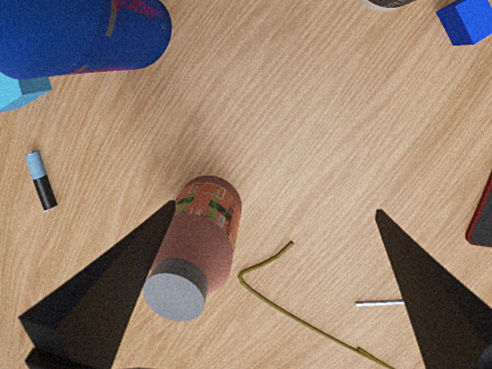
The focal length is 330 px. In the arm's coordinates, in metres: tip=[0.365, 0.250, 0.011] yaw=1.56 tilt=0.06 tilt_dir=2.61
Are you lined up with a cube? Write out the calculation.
Cube: at (10, 90)
Spot straight below the gripper: (274, 161)
Error right in the image ≈ -0.190 m
Error up in the image ≈ 0.056 m
Image right, in the arm's axes = (cos(yaw), sin(yaw)) = (cos(1.56), sin(1.56)) = (0.011, 1.000)
Image up, in the arm's axes = (-sin(yaw), cos(yaw)) = (-1.000, 0.011)
Move = error right × image right + error up × image up = -0.190 × (0.011, 1.000) + 0.056 × (-1.000, 0.011) = (-0.058, -0.189) m
Target = tip + move = (0.365, 0.250) + (-0.058, -0.189) = (0.307, 0.061) m
Length of the move = √((-0.058)² + (-0.189)²) = 0.198 m
Lined up (within 0.02 m)? 0.198 ≥ 0.02, so no
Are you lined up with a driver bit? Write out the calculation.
Driver bit: at (379, 302)
Spot straight below the gripper: (274, 161)
Error right in the image ≈ 0.099 m
Error up in the image ≈ -0.130 m
Image right, in the arm's axes = (cos(yaw), sin(yaw)) = (cos(1.56), sin(1.56)) = (0.011, 1.000)
Image up, in the arm's axes = (-sin(yaw), cos(yaw)) = (-1.000, 0.011)
Move = error right × image right + error up × image up = 0.099 × (0.011, 1.000) + (-0.130) × (-1.000, 0.011) = (0.131, 0.098) m
Target = tip + move = (0.365, 0.250) + (0.131, 0.098) = (0.496, 0.348) m
Length of the move = √(0.131² + 0.098²) = 0.164 m
Lined up (within 0.02 m)? 0.164 ≥ 0.02, so no
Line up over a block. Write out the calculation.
Block: at (468, 19)
Spot straight below the gripper: (274, 161)
Error right in the image ≈ 0.123 m
Error up in the image ≈ 0.111 m
Image right, in the arm's axes = (cos(yaw), sin(yaw)) = (cos(1.56), sin(1.56)) = (0.011, 1.000)
Image up, in the arm's axes = (-sin(yaw), cos(yaw)) = (-1.000, 0.011)
Move = error right × image right + error up × image up = 0.123 × (0.011, 1.000) + 0.111 × (-1.000, 0.011) = (-0.110, 0.124) m
Target = tip + move = (0.365, 0.250) + (-0.110, 0.124) = (0.255, 0.374) m
Length of the move = √((-0.110)² + 0.124²) = 0.166 m
Lined up already (within 0.02 m)? 0.166 ≥ 0.02, so no
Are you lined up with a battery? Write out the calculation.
Battery: at (41, 181)
Spot straight below the gripper: (274, 161)
Error right in the image ≈ -0.192 m
Error up in the image ≈ -0.020 m
Image right, in the arm's axes = (cos(yaw), sin(yaw)) = (cos(1.56), sin(1.56)) = (0.011, 1.000)
Image up, in the arm's axes = (-sin(yaw), cos(yaw)) = (-1.000, 0.011)
Move = error right × image right + error up × image up = -0.192 × (0.011, 1.000) + (-0.020) × (-1.000, 0.011) = (0.018, -0.192) m
Target = tip + move = (0.365, 0.250) + (0.018, -0.192) = (0.383, 0.058) m
Length of the move = √(0.018² + (-0.192)²) = 0.193 m
Lined up (within 0.02 m)? 0.193 ≥ 0.02, so no
